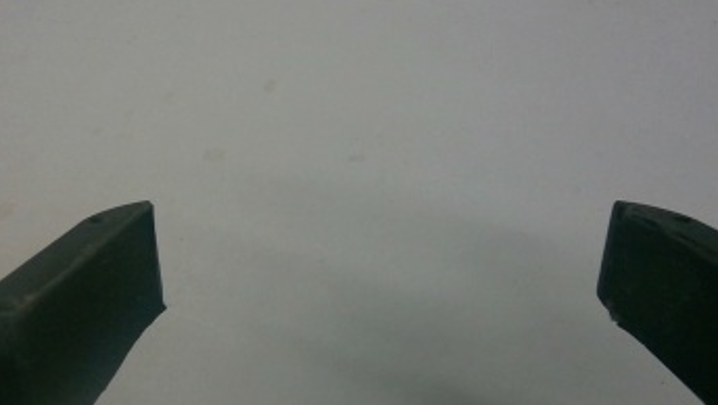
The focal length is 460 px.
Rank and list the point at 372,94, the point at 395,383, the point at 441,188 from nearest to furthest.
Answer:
the point at 395,383 < the point at 441,188 < the point at 372,94

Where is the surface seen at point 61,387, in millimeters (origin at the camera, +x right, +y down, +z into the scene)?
(-42, 26, 62)

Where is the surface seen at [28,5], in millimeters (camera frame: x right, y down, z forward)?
(-205, -122, 264)

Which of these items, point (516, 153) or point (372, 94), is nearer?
point (516, 153)

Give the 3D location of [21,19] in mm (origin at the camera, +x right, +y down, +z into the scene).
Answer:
(-202, -109, 256)

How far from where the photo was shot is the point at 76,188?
0.180 m

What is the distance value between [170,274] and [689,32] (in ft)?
0.778

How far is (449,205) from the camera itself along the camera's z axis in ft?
0.537

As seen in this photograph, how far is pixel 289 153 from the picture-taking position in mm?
182

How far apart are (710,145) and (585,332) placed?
9.1 centimetres

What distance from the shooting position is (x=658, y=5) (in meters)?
0.213

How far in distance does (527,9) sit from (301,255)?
0.534 feet

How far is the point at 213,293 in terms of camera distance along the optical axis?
0.152 m

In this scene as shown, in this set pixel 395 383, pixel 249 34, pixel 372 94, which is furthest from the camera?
pixel 249 34

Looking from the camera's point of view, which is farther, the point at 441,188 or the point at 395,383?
the point at 441,188

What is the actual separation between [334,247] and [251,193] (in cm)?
4.1

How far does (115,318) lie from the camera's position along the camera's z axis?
74 mm

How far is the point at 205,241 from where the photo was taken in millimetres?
163

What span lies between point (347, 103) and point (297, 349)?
0.105 meters

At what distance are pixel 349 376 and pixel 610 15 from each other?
0.198m

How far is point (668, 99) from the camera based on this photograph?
18.3 centimetres

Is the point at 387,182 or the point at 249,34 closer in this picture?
the point at 387,182

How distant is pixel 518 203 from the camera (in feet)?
0.532
